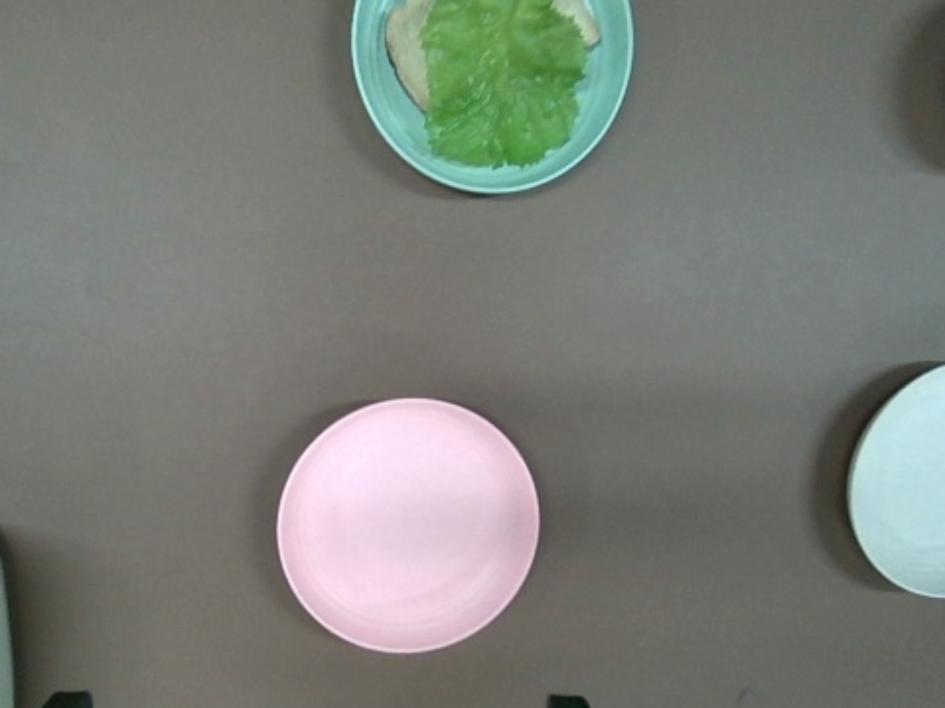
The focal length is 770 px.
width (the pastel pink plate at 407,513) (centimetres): 19.9
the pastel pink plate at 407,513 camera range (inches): 23.4
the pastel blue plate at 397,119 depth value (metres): 0.541
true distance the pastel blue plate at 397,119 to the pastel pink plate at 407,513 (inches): 11.4
